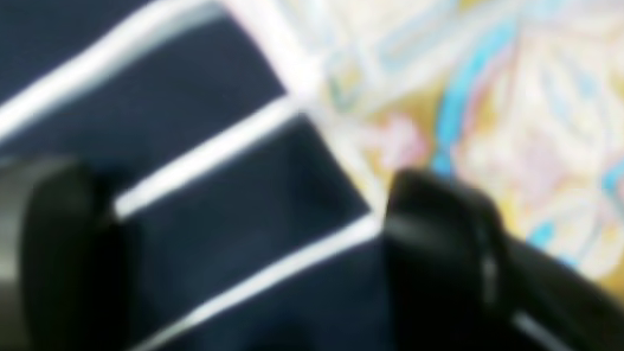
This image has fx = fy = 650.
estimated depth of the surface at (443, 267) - 9.1 cm
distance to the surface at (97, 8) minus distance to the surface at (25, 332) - 4.4 cm
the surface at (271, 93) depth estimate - 12.3 cm
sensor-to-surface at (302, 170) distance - 12.2 cm
